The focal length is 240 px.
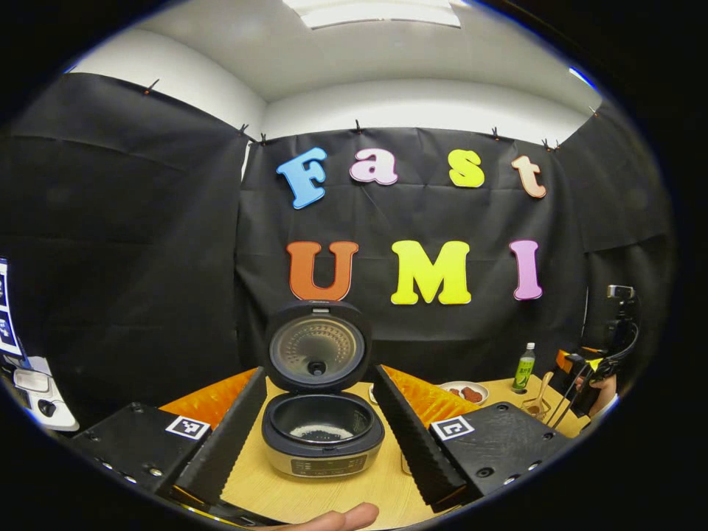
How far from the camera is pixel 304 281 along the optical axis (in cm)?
93.4

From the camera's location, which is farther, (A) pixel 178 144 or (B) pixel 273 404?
(A) pixel 178 144

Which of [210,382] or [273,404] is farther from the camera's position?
[210,382]

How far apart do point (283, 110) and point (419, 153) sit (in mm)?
1387

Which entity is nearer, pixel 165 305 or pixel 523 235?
pixel 165 305

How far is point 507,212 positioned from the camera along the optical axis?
832mm

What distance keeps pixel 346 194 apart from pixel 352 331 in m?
0.722

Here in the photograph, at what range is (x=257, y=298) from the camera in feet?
3.059

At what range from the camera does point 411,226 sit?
0.913m

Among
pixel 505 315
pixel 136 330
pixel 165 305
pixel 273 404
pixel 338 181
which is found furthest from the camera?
pixel 338 181

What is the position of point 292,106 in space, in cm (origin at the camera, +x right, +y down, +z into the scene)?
(-46.5, -153.1, 151.0)

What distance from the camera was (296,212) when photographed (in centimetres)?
98.8

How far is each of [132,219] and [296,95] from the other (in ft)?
6.148

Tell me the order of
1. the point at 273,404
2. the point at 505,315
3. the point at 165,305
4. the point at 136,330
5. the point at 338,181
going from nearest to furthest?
the point at 273,404 → the point at 136,330 → the point at 165,305 → the point at 505,315 → the point at 338,181

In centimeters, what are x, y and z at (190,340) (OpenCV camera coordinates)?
(-63.4, 33.8, 72.0)

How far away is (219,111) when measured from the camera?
116.4cm

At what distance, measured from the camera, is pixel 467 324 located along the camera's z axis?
0.827 meters

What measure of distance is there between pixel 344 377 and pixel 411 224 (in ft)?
2.300

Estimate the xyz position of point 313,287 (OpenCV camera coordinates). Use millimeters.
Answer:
(-160, 99, 927)

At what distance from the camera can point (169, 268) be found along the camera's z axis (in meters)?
0.674

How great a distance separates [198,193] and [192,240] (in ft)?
0.752

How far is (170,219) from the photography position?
2.197 feet

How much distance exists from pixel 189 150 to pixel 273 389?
1111 mm
